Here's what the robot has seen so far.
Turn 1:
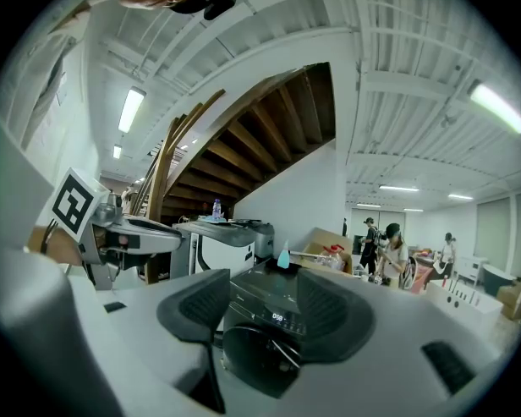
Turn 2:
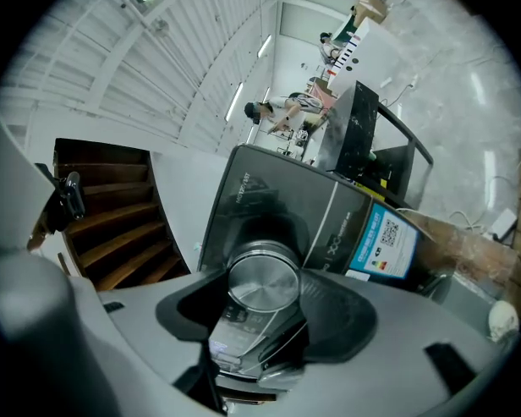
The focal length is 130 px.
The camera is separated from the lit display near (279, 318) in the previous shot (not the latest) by 0.43 metres.
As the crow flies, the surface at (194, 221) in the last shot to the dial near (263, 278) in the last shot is 1.77 metres.
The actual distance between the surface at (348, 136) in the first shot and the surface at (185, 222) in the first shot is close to 2.63 metres.
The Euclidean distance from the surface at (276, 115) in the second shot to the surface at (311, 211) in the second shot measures 1.48 metres.
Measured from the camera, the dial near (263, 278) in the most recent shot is 0.09 metres away.
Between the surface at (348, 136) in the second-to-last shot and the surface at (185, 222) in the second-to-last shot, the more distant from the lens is the surface at (185, 222) in the second-to-last shot.
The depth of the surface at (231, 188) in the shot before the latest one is 2.08 metres.
